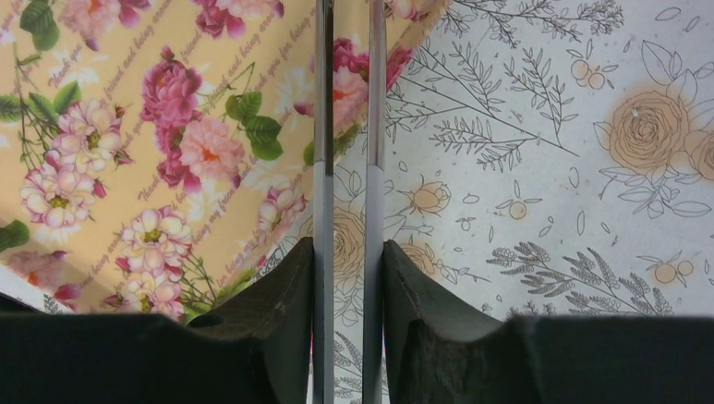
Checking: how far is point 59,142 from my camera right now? 7.8 in.
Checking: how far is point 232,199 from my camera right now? 8.0 in.
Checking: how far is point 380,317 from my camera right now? 5.2 in.
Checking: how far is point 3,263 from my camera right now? 7.6 in.
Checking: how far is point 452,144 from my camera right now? 8.1 in.
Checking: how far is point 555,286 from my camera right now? 8.5 in.
